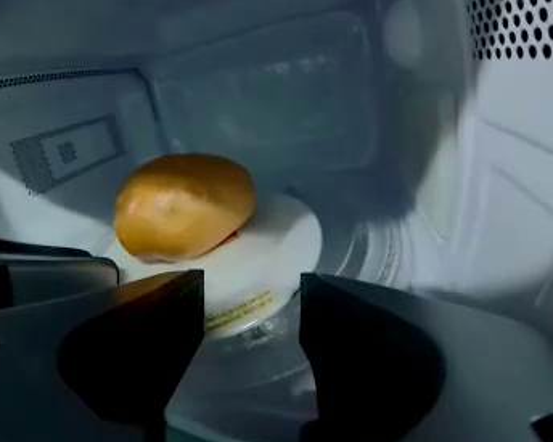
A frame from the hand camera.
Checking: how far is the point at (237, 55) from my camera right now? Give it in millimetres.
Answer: 227
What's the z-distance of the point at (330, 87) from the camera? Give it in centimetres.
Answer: 23.2
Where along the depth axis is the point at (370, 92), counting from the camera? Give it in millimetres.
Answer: 223
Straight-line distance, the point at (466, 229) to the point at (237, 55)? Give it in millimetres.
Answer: 266
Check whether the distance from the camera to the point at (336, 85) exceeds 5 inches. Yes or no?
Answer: Yes.
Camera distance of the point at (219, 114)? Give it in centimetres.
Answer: 27.8
